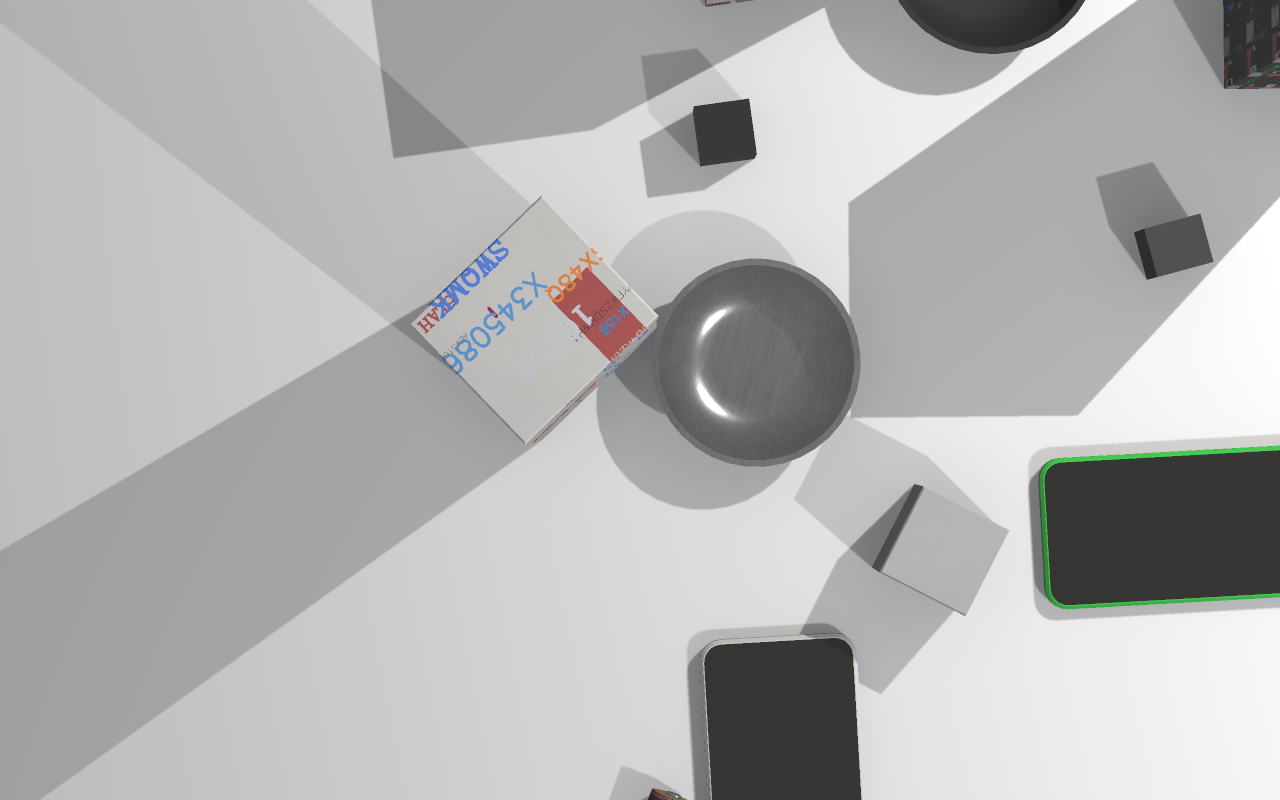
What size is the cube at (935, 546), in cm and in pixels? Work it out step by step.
True size ≈ 4.7 cm
Edges: (893, 525), (986, 572)
Size in pixels = √((986 - 893)² + (572 - 525)²) = 104 px
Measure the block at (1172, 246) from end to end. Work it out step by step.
True size ≈ 3.1 cm
Edges: (1140, 255), (1206, 237)
Size in pixels = √((1206 - 1140)² + (255 - 237)²) = 68 px
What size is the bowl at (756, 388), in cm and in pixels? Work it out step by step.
True size ≈ 9.5 cm
Edges: (756, 259), (756, 466)
Size in pixels = 466 - 259 = 207 px
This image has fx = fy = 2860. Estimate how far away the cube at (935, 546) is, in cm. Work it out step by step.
Depth = focal length × true size / size in pixels = 2860 × 4.7 / 104 = 129.2 cm
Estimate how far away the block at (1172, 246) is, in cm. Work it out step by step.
Depth = focal length × true size / size in pixels = 2860 × 3.1 / 68 = 130.4 cm
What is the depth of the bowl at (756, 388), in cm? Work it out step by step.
Depth = focal length × true size / size in pixels = 2860 × 9.5 / 207 = 131.3 cm
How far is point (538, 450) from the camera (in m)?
1.333
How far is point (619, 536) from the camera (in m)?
1.333
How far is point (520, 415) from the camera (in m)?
1.135
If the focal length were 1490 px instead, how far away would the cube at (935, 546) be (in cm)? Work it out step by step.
Depth = focal length × true size / size in pixels = 1490 × 4.7 / 104 = 67.3 cm
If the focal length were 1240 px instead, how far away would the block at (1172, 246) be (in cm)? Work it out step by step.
Depth = focal length × true size / size in pixels = 1240 × 3.1 / 68 = 56.5 cm
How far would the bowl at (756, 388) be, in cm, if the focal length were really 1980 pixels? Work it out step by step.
Depth = focal length × true size / size in pixels = 1980 × 9.5 / 207 = 90.9 cm
